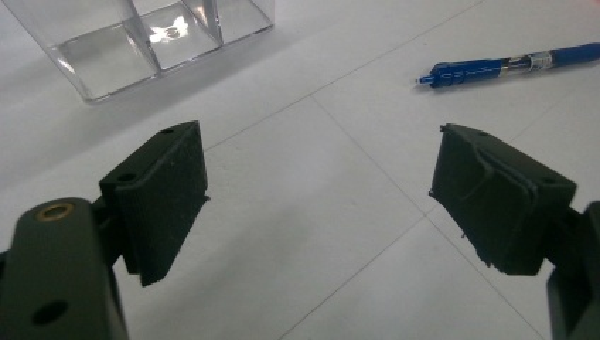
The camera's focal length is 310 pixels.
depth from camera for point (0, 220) Approximately 136 millimetres.
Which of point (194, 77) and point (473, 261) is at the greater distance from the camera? Point (194, 77).
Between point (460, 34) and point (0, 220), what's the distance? Approximately 283 millimetres.
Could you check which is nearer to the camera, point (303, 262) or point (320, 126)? Point (303, 262).
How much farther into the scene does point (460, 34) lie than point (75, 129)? Approximately 54 millimetres.
